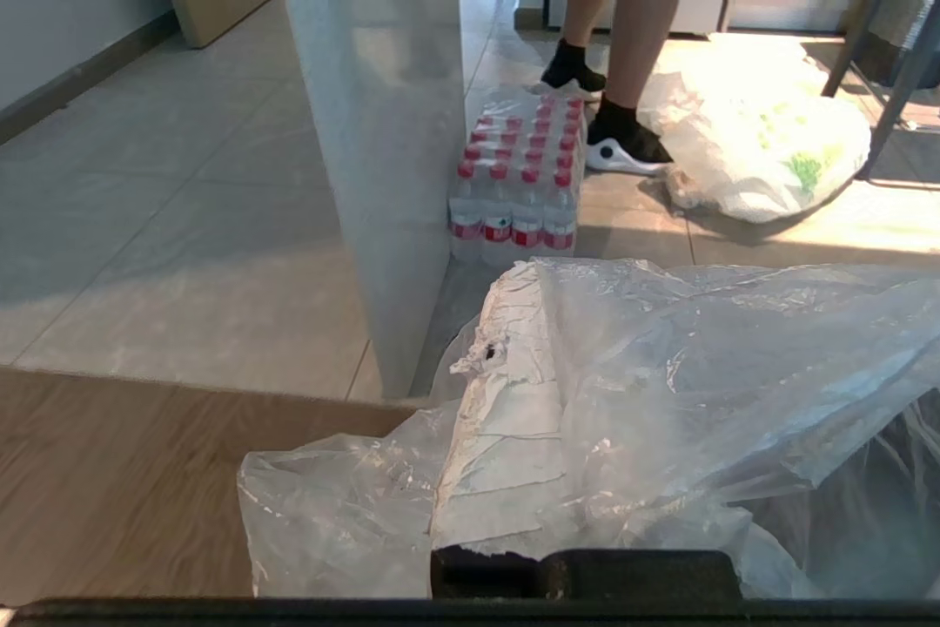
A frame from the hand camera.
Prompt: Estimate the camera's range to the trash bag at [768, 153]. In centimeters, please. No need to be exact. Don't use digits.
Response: One hundred twenty-two centimetres

